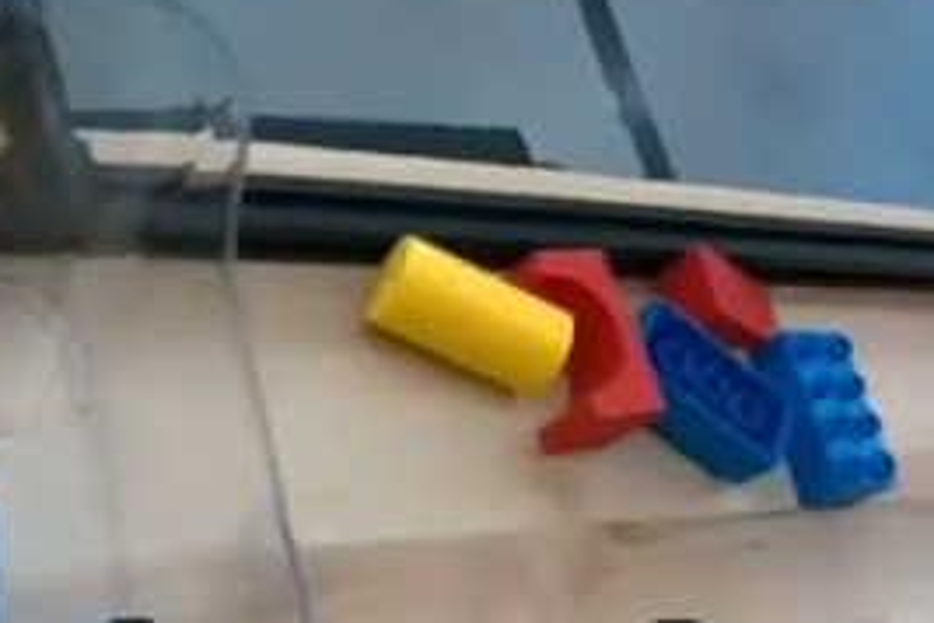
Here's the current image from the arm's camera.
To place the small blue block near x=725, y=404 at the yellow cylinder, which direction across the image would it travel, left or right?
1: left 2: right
1
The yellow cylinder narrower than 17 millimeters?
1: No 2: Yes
1
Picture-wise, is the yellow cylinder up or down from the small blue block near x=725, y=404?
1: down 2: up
2
